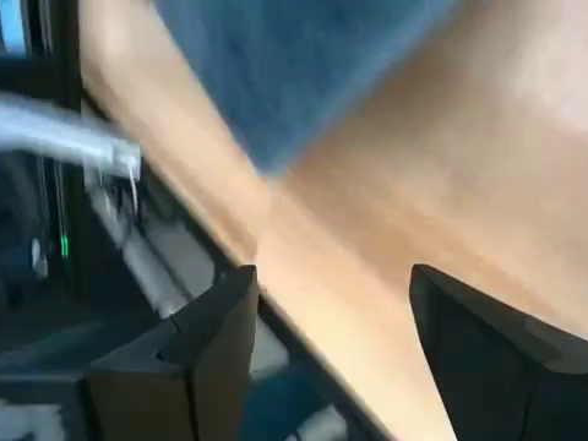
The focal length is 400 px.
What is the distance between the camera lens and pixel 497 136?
0.11 m

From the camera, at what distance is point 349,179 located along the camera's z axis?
0.15 metres

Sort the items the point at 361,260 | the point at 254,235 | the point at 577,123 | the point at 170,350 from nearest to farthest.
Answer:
1. the point at 170,350
2. the point at 577,123
3. the point at 361,260
4. the point at 254,235

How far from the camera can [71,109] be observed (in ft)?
1.12

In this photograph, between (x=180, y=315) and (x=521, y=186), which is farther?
(x=521, y=186)

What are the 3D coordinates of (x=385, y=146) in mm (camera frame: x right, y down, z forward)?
(32, -26, 137)

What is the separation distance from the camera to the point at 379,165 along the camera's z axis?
14.1cm

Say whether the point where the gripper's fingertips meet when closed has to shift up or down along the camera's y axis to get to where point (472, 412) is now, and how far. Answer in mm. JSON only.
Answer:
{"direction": "down", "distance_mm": 19}

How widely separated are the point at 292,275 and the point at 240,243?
41 mm

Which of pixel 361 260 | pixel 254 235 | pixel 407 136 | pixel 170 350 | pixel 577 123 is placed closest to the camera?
pixel 170 350

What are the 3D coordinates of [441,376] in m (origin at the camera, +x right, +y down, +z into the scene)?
(0.033, 0.035, 0.089)

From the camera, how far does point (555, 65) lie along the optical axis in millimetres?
96

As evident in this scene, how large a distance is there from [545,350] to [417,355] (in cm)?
9.5

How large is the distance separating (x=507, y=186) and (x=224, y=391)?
0.301 ft

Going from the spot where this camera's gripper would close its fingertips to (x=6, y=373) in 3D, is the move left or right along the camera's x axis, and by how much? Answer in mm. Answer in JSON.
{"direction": "left", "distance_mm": 39}

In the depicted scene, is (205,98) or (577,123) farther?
(205,98)

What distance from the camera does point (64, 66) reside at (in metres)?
0.32

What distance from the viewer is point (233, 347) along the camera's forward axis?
0.08 m

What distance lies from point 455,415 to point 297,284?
114 mm

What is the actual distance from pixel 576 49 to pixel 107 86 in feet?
0.98

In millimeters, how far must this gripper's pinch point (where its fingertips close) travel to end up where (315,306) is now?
80

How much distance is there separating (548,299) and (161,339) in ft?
0.34

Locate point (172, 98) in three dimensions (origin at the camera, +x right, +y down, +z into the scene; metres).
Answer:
(-0.071, -0.072, 0.236)

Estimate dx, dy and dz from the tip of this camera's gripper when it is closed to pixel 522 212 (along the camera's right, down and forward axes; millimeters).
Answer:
(51, -21, 2)

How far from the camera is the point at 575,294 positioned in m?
0.11

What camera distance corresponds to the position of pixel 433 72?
11.9cm

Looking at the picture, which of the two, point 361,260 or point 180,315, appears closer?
point 180,315
